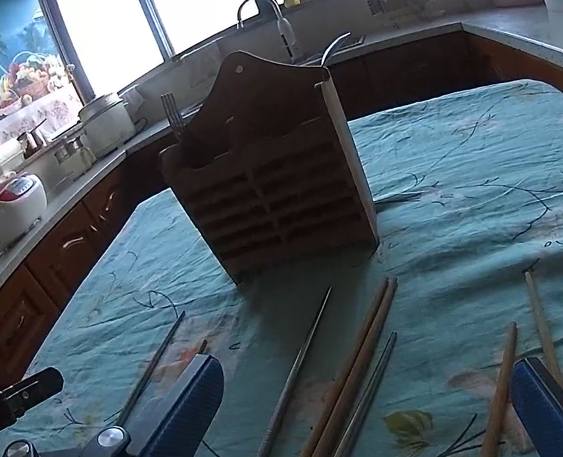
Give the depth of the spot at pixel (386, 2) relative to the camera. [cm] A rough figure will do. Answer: Roughly 131 cm
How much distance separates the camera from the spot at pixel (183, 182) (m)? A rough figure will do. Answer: Roughly 0.30 m
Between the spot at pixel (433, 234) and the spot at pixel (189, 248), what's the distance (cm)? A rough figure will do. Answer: Roughly 30 cm
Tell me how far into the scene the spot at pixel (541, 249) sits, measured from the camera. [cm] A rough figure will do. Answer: Roughly 21 cm
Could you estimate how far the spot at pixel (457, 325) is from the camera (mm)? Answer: Roughly 199 mm
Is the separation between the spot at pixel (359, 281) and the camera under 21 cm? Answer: No
